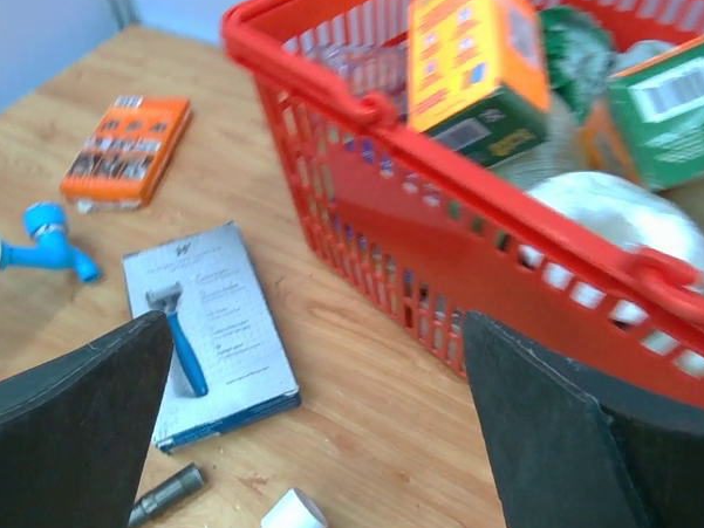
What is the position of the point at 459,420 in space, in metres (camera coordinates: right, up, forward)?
(0.085, -0.124, 0.403)

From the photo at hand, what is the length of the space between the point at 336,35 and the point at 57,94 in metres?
0.515

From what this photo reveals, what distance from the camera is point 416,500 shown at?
1.203 ft

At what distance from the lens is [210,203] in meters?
0.553

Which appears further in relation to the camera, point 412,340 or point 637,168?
point 412,340

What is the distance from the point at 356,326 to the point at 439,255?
6.42 inches

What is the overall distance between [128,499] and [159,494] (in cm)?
27.8

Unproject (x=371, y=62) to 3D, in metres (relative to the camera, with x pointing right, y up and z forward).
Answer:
(0.015, 0.152, 0.379)

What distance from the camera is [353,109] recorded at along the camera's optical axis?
254mm

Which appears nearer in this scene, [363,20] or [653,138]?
[653,138]

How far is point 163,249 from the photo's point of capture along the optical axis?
0.468 meters

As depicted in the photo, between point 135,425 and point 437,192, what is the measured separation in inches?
7.85

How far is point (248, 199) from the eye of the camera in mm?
556

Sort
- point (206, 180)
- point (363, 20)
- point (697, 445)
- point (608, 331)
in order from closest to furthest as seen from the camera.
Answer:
1. point (697, 445)
2. point (608, 331)
3. point (363, 20)
4. point (206, 180)

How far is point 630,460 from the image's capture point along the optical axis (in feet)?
0.232

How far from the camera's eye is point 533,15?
384 mm

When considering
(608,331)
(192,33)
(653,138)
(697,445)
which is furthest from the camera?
(192,33)

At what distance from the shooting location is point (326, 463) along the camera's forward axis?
382mm

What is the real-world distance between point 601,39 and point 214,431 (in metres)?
0.445

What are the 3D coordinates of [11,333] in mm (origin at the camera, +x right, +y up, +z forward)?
(-321, -65, 451)

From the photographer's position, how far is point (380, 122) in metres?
0.253

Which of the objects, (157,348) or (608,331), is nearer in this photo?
(157,348)

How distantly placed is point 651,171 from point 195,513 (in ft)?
1.211
